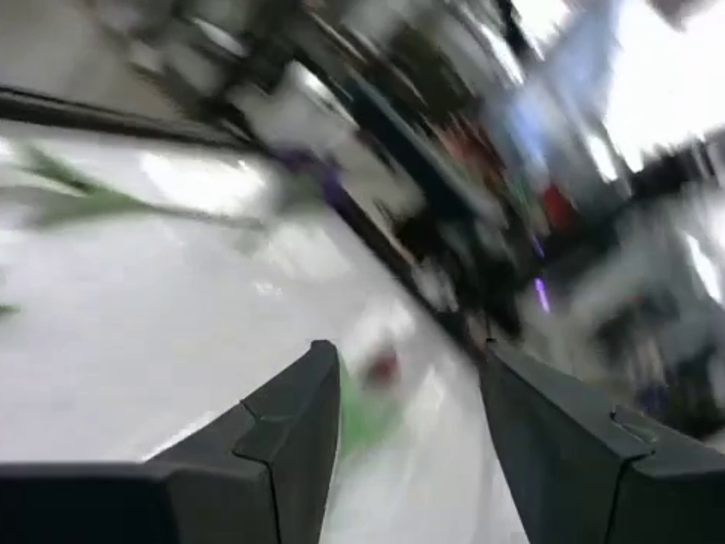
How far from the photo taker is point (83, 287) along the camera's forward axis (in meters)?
0.299

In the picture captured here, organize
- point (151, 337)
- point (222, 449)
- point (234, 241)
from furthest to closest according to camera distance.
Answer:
point (234, 241), point (151, 337), point (222, 449)

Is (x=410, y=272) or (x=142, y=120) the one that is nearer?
(x=142, y=120)

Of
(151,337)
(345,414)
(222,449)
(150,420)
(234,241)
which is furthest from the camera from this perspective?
(234,241)

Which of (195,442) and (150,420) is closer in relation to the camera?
(195,442)

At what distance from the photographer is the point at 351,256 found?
2.210 ft

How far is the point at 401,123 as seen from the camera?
105.3cm

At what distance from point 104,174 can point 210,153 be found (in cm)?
18.9

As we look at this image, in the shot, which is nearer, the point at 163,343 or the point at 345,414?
the point at 163,343

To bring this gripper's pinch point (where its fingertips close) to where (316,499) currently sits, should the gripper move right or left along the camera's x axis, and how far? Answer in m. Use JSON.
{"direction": "left", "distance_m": 0.020}

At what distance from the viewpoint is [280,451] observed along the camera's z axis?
61 millimetres

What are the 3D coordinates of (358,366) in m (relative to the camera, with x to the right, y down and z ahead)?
(-0.003, 0.092, 0.478)

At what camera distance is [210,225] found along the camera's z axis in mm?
459

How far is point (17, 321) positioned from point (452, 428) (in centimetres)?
42.5

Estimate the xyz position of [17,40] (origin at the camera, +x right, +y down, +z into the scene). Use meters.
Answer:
(-1.456, -0.979, 2.075)

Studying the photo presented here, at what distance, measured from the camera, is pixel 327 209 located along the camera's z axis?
734mm

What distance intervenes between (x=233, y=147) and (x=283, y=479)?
0.618m

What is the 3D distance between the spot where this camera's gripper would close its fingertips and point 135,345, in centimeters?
24.2

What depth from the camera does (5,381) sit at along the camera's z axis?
0.227 metres

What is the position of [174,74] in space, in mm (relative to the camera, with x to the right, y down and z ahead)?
(-1156, -1212, 3021)

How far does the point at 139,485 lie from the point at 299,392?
0.148 feet

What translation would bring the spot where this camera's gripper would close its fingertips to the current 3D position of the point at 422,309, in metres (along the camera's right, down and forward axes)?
(0.078, 0.036, 0.629)

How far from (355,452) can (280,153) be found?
47.1cm

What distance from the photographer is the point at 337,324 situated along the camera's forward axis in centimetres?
50.9

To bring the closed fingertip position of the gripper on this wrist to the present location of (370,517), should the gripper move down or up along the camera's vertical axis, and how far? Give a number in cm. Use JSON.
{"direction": "down", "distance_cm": 15.4}

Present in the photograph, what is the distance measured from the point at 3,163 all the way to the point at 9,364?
13.2 centimetres

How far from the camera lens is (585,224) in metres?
0.668
